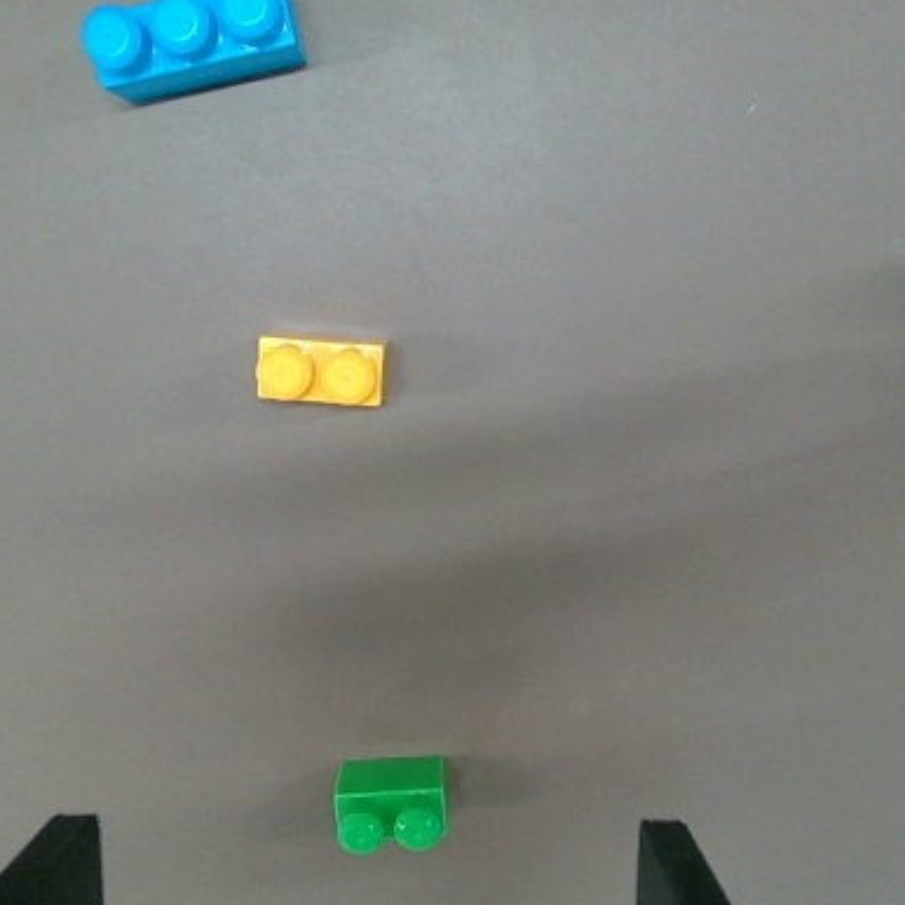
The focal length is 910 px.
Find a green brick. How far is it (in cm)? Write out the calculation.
Position in the image: (388, 805)
Edge pixels: (334, 808), (446, 803)
Span in the image = √((446 - 334)² + (808 - 803)²) = 112 px
Real span ≈ 6.4 cm
Distance = focal length × real span / span in the image = 910 × 6.4 / 112 = 52.0 cm
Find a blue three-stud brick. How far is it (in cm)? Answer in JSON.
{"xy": [191, 36], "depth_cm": 40.4}
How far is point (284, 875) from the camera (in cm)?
57.0
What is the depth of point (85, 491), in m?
0.508
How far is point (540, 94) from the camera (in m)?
0.458
